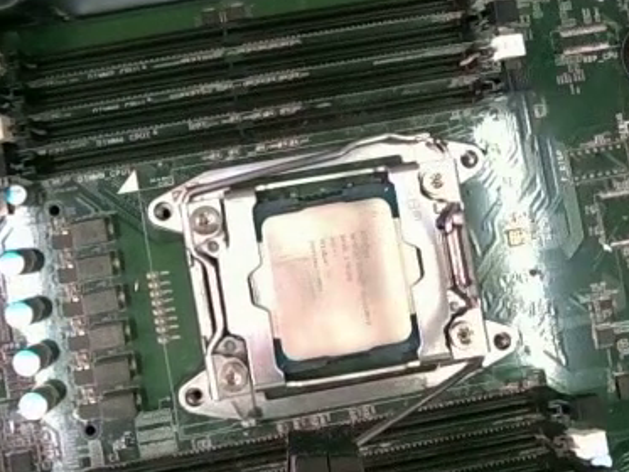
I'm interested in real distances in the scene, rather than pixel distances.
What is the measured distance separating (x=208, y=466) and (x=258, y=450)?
0.015 metres

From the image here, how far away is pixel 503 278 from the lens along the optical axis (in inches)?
8.17

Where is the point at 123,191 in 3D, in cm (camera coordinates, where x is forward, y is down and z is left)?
(19.8, -1.3, 5.7)

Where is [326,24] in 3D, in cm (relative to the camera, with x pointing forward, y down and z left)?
(19.8, -6.4, -0.4)

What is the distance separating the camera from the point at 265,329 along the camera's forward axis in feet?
0.639

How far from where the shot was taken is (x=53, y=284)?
0.196 meters

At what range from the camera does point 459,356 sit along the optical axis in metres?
0.201

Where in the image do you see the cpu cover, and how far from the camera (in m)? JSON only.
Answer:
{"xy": [338, 167], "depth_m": 0.200}

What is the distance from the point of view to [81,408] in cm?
19.7

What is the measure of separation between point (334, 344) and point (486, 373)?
0.158 feet

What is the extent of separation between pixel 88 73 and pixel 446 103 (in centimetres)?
10.8

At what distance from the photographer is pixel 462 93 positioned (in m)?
0.202

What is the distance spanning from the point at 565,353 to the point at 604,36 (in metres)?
0.099

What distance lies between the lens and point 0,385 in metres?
0.195

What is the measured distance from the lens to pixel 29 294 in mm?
196
